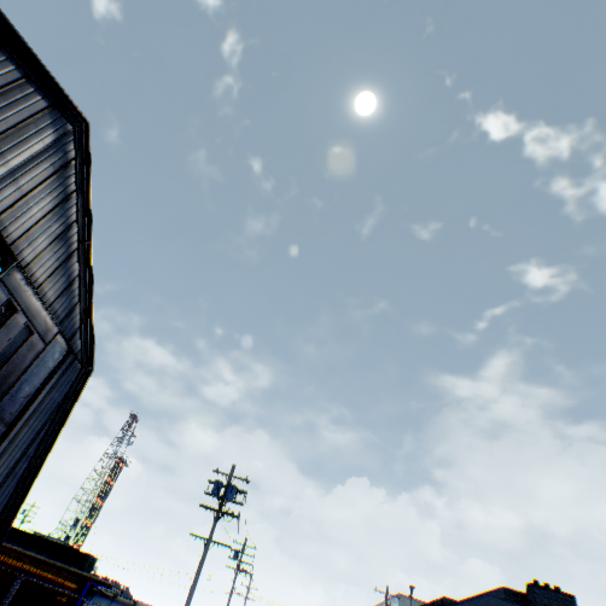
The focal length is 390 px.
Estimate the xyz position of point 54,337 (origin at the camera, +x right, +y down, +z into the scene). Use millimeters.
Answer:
(-12092, 1624, 17899)

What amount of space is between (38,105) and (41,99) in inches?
12.6

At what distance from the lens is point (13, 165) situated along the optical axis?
1391 cm

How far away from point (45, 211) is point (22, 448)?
36.9 feet

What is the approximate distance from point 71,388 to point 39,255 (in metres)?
7.90

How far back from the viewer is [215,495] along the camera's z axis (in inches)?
841

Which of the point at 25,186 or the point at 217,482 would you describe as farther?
the point at 217,482

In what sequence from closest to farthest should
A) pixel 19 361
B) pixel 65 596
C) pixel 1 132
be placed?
pixel 1 132 → pixel 19 361 → pixel 65 596

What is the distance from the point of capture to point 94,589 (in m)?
25.0

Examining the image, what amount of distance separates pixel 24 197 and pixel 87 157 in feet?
12.7

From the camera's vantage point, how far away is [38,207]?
50.7ft

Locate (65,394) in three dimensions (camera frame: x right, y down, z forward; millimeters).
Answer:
(-12806, 4840, 19971)

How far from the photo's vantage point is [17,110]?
13538mm

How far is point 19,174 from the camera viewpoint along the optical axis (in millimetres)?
14248

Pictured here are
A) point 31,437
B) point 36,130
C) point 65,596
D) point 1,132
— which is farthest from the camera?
point 65,596

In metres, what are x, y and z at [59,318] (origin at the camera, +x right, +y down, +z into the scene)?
(-12.09, 0.70, 18.24)

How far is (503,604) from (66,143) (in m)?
24.6

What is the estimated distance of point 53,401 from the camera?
19.1 metres

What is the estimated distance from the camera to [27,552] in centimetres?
3351

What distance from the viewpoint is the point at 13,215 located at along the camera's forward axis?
47.2 feet

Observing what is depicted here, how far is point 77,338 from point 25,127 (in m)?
10.7

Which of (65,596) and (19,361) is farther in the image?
(65,596)
